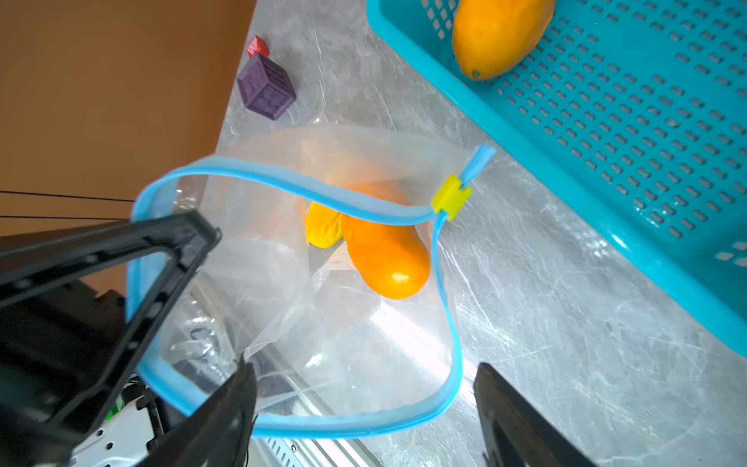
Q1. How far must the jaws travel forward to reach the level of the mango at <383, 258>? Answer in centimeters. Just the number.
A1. 10.5

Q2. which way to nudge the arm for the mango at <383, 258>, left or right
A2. right

